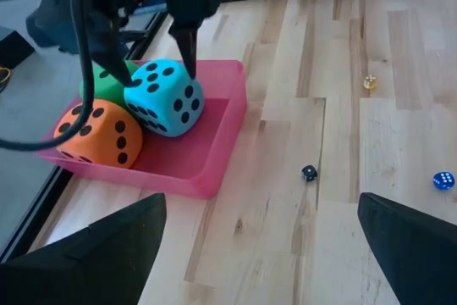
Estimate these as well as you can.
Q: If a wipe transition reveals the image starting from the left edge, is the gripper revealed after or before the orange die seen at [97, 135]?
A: After
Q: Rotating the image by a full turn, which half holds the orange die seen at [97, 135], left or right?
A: Left
